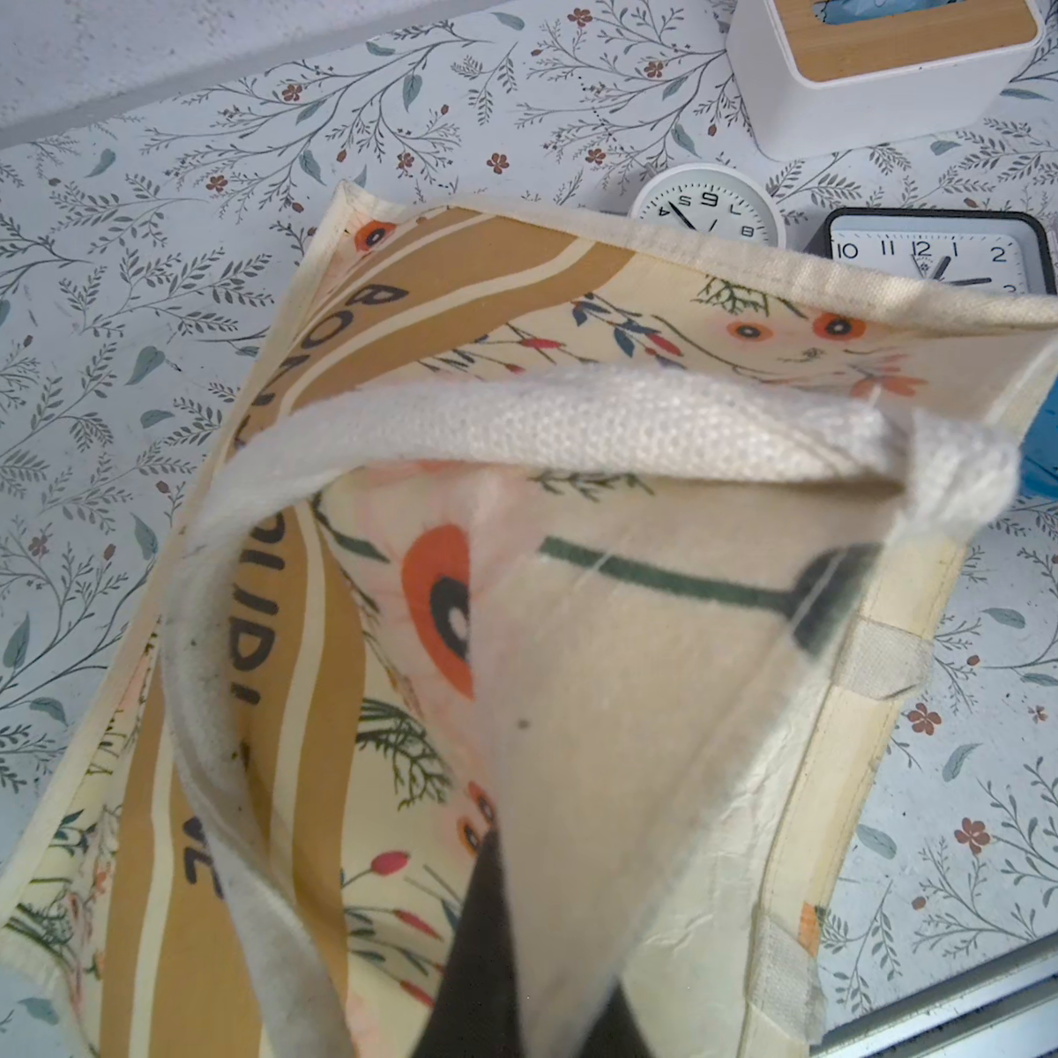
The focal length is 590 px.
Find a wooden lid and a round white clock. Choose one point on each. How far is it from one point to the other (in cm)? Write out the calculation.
Wooden lid: at (868, 38), depth ≈ 38.9 cm
Round white clock: at (709, 200), depth ≈ 40.8 cm
Difference in the image plane ≈ 13.5 cm
Depth difference = 40.8 - 38.9 = 1.9 cm
Straight-line distance = √(difference in the image plane² + depth difference²) = √(13.5² + 1.9²) = 13.6 cm
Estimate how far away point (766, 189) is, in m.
0.435
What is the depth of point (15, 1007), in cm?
32.9
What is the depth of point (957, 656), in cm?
36.5
